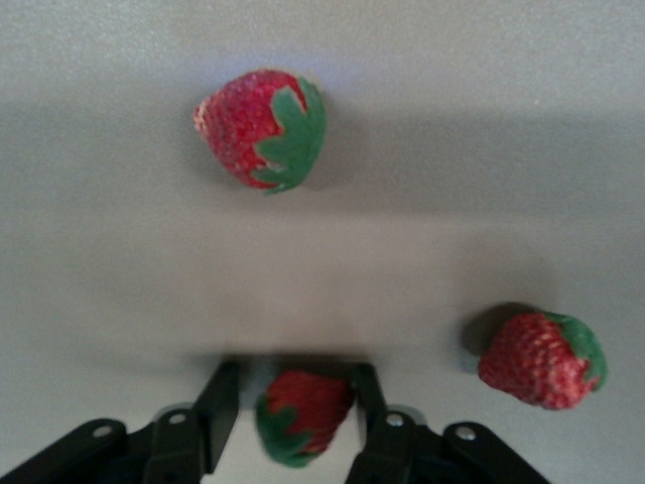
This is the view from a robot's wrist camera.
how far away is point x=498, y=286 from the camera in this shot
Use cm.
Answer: I'd estimate 13.6cm.
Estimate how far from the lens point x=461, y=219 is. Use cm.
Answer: The depth is 12.7cm.
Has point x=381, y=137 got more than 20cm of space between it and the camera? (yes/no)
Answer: No
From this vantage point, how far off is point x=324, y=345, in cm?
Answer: The camera is 14.5cm from point x=324, y=345.
